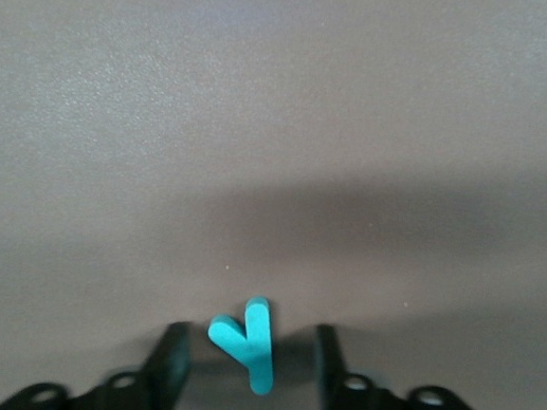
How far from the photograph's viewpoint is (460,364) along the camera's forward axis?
156 millimetres

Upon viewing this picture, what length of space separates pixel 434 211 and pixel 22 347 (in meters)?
0.17

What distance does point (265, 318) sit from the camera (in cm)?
14.8

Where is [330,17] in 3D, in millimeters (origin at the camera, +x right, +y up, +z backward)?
(20, 66, -143)

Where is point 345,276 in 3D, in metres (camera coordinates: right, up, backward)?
(0.027, -0.027, -0.153)

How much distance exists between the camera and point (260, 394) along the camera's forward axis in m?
0.16

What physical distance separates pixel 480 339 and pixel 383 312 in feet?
0.13

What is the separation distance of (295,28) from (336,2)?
0.056ft

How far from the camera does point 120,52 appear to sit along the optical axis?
0.15 meters

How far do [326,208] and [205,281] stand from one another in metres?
0.05

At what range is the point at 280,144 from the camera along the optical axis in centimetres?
14.8

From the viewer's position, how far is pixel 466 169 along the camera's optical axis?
0.484 feet

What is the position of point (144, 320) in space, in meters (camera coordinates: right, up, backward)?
(-0.049, -0.044, -0.157)

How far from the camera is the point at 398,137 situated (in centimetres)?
14.7

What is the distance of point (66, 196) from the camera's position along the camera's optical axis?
0.499ft

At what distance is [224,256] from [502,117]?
0.371ft

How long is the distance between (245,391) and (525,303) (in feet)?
0.37

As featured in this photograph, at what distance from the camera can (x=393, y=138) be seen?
0.482 ft
